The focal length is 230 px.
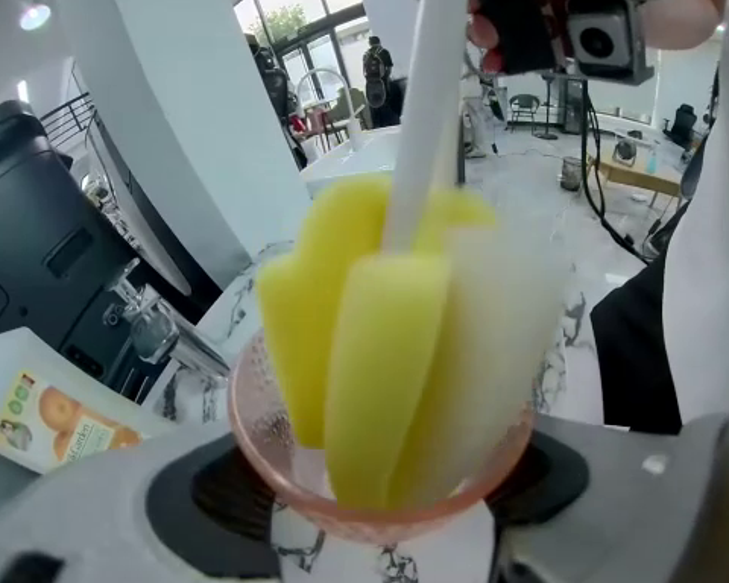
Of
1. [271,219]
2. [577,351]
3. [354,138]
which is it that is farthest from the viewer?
[354,138]

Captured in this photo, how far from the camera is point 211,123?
0.263 m

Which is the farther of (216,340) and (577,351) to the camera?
(216,340)

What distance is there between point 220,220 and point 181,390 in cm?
25.7

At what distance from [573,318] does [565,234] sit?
1.798 m

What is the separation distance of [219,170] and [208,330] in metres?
0.240

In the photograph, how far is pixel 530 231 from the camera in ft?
4.705

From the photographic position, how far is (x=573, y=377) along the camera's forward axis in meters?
0.129

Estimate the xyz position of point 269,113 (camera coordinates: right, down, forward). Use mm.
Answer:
(-178, -338, 355)

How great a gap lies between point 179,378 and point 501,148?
388.7 cm

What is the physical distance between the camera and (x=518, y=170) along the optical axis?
6.895 ft

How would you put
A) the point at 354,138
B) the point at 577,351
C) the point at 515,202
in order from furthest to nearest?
1. the point at 515,202
2. the point at 354,138
3. the point at 577,351

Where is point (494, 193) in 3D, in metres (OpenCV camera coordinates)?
(1.194, -0.916, 1.870)

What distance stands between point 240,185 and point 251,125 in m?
0.115

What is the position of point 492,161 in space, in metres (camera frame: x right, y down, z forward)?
(1.550, -1.596, 2.376)

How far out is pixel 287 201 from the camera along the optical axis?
43.7cm

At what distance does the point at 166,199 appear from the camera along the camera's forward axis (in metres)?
0.339

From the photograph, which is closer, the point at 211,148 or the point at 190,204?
the point at 211,148

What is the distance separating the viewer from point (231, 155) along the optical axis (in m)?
0.307

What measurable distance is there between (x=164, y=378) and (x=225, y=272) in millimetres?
274

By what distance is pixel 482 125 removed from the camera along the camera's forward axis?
224.8 cm

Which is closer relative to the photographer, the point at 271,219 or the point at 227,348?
the point at 227,348

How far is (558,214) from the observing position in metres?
1.490
